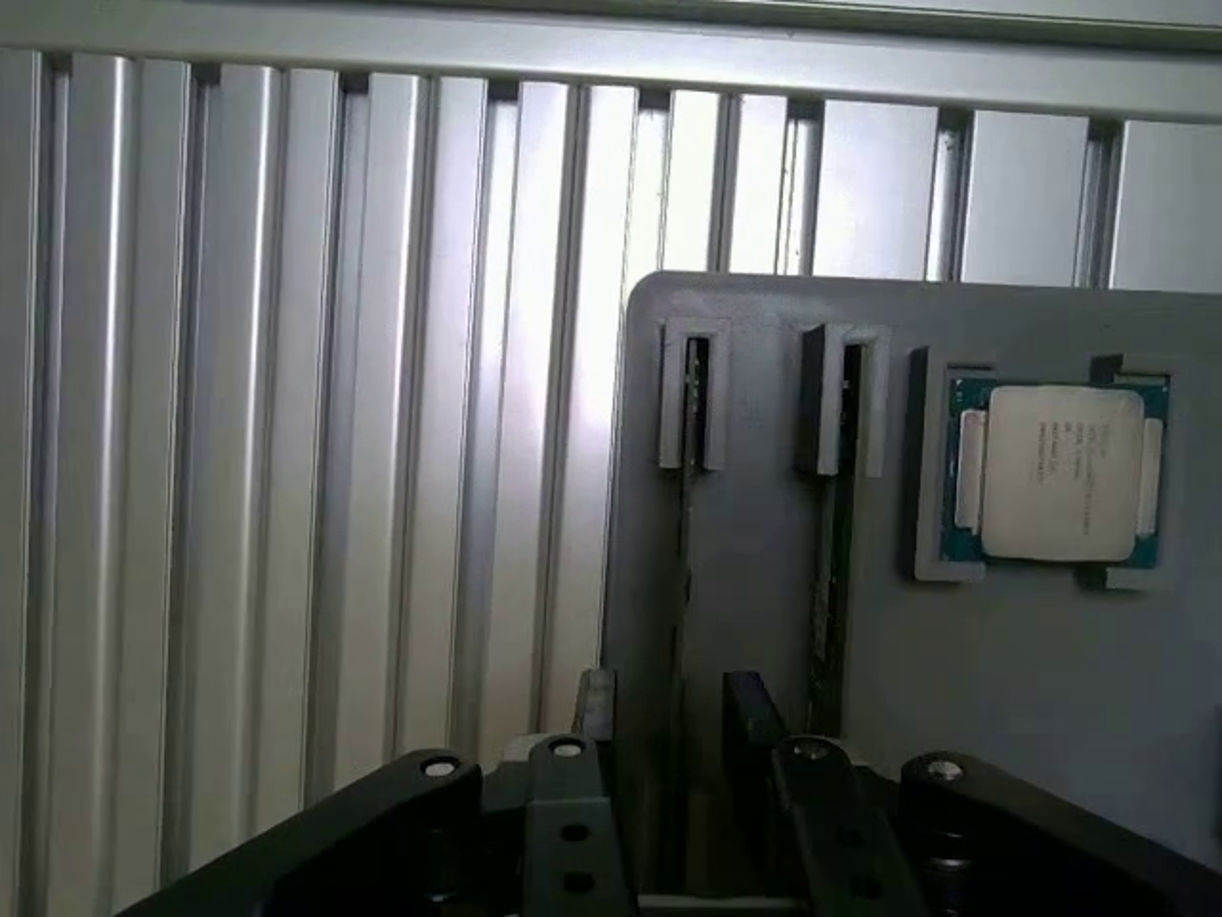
the square processor chip est. width	5.1 cm
